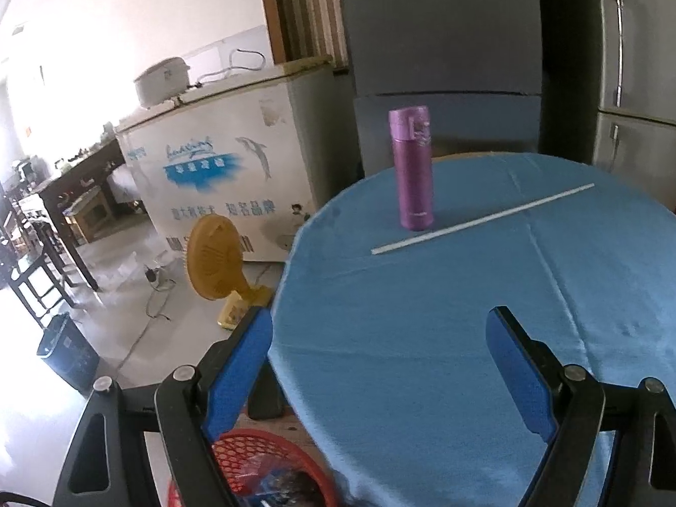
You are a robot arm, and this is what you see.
**Which way does the yellow fan slide in the picture if it's pulled toward the purple flask, right or left?**
right

**If the true camera distance of the purple flask were mistakenly recorded as the distance of the yellow fan, would the recorded value for the yellow fan be too low or too high?**
too low

**Between the purple flask and the yellow fan, which would min() with key set to pixel x return, the yellow fan or the purple flask?**
the yellow fan

